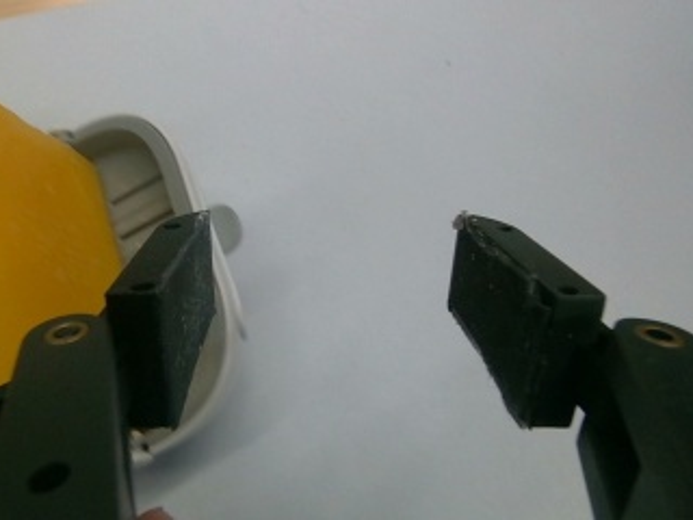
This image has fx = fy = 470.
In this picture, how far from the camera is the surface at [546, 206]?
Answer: Looks like 27.9 centimeters.
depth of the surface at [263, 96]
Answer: Estimated at 26.8 centimeters.
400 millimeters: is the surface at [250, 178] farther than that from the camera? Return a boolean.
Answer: false
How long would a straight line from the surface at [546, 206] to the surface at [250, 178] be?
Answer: My estimate is 16.9 centimeters.
